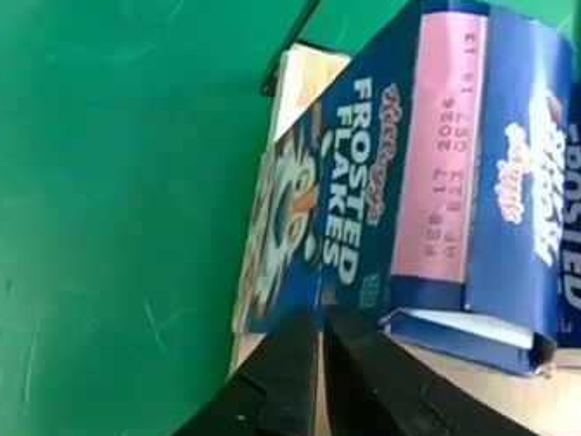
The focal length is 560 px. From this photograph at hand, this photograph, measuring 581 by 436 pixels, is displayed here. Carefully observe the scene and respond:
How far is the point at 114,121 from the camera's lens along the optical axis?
263 mm

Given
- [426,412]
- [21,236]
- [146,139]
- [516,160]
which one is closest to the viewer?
[426,412]

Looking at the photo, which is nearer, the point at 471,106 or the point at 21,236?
the point at 471,106

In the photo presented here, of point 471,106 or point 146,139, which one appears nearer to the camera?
point 471,106

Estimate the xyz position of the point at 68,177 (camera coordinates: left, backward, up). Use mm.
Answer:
(100, -250, 18)

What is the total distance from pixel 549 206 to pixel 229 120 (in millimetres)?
191

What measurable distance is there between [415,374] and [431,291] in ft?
0.106

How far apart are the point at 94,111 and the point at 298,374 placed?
220 mm

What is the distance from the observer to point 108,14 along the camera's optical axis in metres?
0.273

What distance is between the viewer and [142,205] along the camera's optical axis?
0.845 ft

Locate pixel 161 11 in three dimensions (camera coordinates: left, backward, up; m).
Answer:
(0.065, -0.282, 0.103)

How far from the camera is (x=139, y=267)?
0.251 meters

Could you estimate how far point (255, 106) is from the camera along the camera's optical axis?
0.938 ft

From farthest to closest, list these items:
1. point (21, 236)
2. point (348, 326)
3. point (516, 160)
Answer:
point (21, 236) > point (516, 160) > point (348, 326)

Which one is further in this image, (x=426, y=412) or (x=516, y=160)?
(x=516, y=160)

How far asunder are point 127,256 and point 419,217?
172mm

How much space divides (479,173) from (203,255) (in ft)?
0.561

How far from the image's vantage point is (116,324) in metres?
0.242

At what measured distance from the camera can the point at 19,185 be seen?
24.3 cm

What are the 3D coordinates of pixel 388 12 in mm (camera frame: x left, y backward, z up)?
(-55, -322, 116)

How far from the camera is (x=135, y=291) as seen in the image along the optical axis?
0.248 m

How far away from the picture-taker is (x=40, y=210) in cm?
24.3

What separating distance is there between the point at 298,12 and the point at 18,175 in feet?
0.543
